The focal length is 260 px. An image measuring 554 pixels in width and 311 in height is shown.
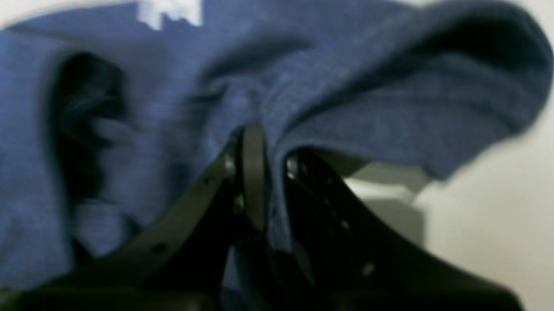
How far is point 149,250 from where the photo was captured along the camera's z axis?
56 mm

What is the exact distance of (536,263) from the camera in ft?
0.373

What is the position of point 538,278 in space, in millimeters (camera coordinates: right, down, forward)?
(122, 58, 113)

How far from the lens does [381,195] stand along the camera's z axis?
135mm

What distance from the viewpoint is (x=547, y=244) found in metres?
0.112

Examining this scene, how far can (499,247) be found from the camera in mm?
119

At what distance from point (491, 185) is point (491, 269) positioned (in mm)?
41

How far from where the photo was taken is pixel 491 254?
0.393 ft

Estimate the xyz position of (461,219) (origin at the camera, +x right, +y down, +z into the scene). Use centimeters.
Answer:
(9.2, 3.2, 12.4)

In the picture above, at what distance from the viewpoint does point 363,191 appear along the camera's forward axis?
135 millimetres

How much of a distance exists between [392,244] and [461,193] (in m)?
0.092

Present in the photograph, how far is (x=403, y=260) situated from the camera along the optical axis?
0.175ft

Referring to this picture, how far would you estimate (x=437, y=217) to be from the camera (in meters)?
0.127

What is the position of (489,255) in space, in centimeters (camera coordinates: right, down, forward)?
(10.4, 4.9, 12.0)
